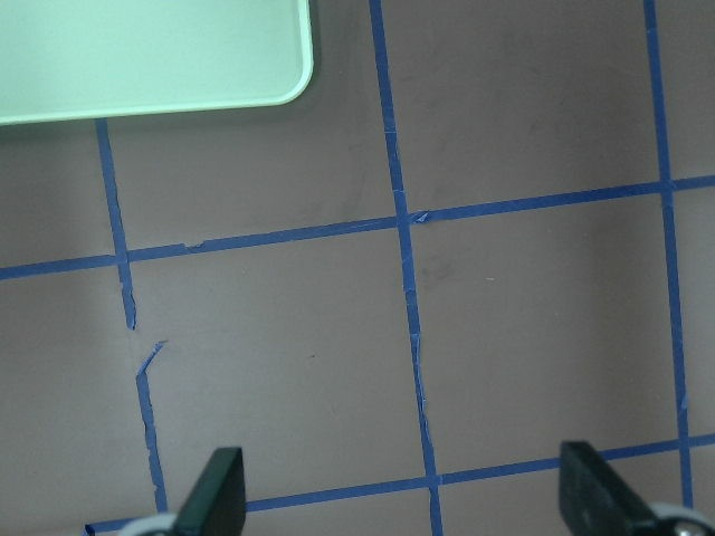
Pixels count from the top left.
Is the rectangular mint-green tray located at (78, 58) left or right of the robot hand? -> left
What distance along the pointing axis separates the jaws from the rectangular mint-green tray in inches? Leave out the unit. -> 11
